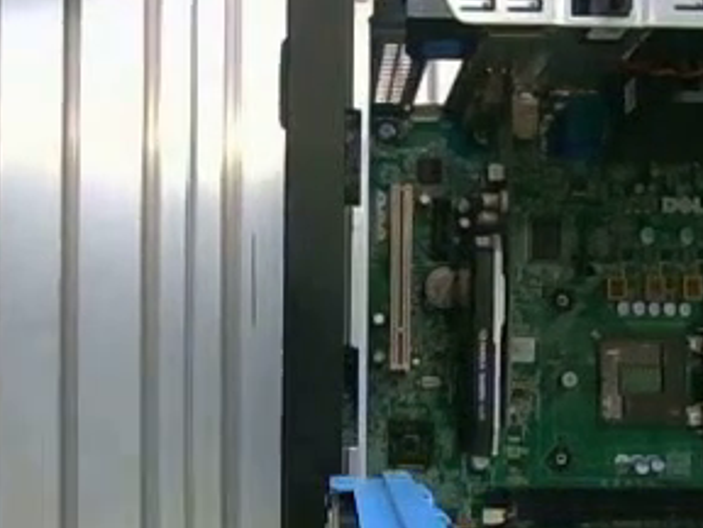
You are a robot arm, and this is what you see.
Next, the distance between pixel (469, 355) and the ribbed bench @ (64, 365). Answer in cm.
20.5 cm
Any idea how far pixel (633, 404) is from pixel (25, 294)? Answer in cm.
29.8 cm
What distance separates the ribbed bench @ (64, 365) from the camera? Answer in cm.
47.3 cm
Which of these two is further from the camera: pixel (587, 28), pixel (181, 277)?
pixel (181, 277)
